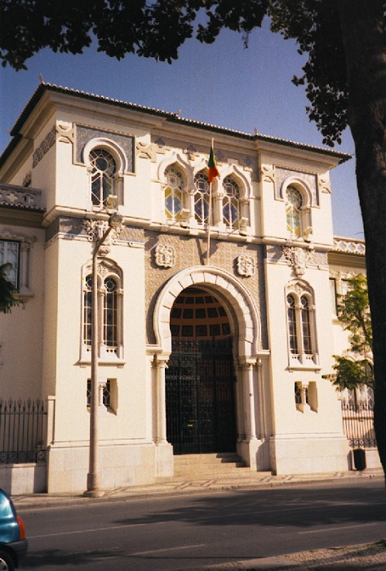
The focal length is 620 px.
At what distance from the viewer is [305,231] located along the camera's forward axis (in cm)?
2577

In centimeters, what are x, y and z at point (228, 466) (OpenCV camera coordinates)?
(126, 651, 2238)

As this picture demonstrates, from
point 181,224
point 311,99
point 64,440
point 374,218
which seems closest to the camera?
point 374,218

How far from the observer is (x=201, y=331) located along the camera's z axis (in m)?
27.2

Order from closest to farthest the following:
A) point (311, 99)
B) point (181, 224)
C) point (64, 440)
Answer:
1. point (311, 99)
2. point (64, 440)
3. point (181, 224)

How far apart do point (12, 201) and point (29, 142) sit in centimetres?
367

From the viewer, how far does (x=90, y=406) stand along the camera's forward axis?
18516mm

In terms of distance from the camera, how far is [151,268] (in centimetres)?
2250

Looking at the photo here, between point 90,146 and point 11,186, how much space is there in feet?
10.2

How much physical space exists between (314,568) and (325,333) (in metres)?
18.1

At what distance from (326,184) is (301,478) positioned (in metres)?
12.3

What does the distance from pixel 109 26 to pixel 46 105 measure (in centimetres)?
1286

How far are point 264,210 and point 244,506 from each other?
12.9 meters

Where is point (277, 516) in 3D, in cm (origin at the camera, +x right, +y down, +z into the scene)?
(180, 495, 1336)

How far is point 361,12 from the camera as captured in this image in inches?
308

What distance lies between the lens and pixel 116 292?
2156cm

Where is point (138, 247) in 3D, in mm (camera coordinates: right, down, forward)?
(-1937, -1344, 22125)

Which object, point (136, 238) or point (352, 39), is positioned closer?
point (352, 39)

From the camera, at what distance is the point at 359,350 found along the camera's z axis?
2448 cm

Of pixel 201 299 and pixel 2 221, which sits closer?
pixel 2 221

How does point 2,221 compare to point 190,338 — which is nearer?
point 2,221

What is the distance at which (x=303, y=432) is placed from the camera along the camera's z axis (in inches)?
930

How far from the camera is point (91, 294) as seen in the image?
21344 millimetres
